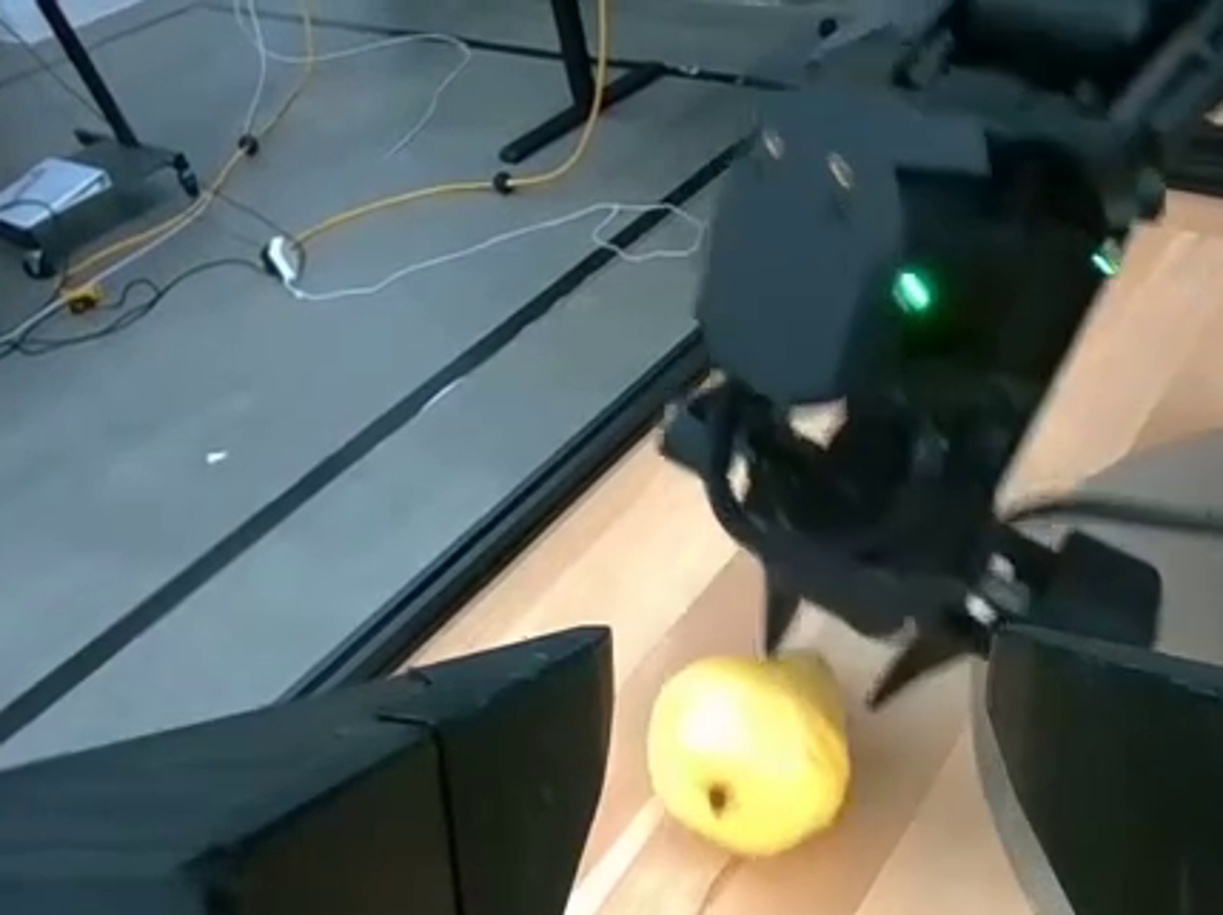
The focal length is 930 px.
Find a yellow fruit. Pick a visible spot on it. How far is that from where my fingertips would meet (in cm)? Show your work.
Where the fingertips would meet: pixel (805, 686), depth ≈ 11.0 cm
Yellow fruit: pixel (745, 728), depth ≈ 35.8 cm
Ahead = object depth - fingertip depth = 35.8 - 11.0 = 24.8 cm
Right of the fingertips ≈ 0.0 cm
Down from the fingertips ≈ 6.0 cm
Distance = √(ahead² + right² + down²) = √(24.8² + 0.0² + 6.0²) = 25.5 cm
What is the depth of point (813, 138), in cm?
23.8
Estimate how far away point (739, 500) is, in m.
0.298
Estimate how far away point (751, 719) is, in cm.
36.0
